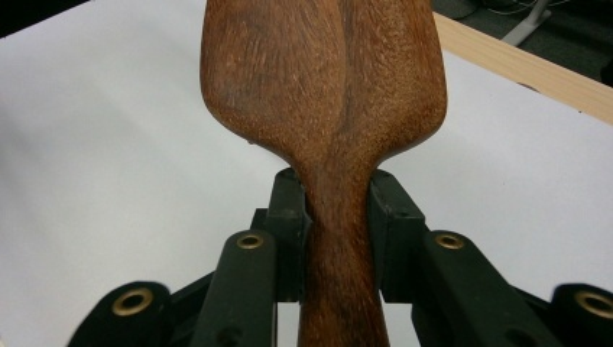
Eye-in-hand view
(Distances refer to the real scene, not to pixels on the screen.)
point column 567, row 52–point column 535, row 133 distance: 143.1 centimetres
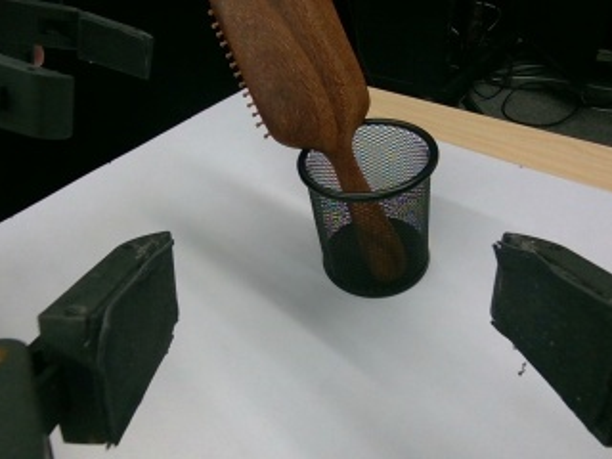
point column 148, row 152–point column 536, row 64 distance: 181.8 centimetres
